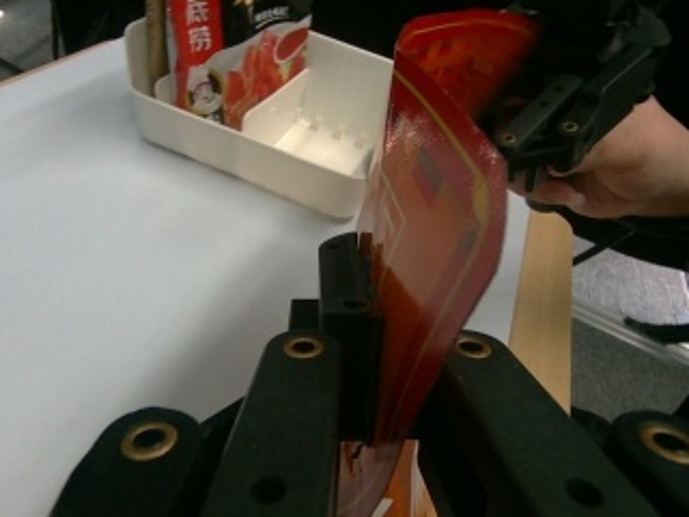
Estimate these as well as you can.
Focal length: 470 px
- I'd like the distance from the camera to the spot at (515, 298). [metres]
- 0.384m
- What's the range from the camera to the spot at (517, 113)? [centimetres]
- 22.6cm
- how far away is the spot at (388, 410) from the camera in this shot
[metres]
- 0.077m
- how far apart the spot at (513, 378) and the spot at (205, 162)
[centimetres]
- 37.7cm
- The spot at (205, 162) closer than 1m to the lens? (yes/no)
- yes
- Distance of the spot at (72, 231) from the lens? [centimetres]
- 31.8cm
